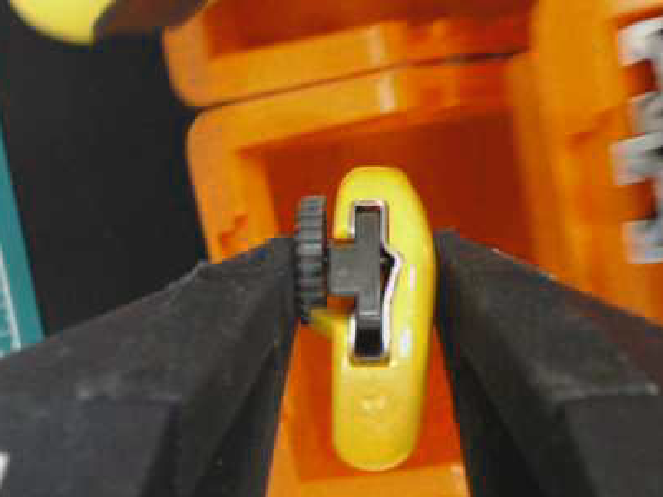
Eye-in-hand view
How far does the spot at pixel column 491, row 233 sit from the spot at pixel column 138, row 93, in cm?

Approx. 14.8 centimeters

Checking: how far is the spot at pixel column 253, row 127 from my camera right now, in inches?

Approx. 10.0 inches

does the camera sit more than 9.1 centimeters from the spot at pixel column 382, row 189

Yes

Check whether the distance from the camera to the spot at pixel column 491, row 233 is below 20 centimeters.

No

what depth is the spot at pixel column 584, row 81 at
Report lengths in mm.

Approx. 200 millimeters

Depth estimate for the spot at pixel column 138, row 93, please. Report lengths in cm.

Approx. 42.2 centimeters

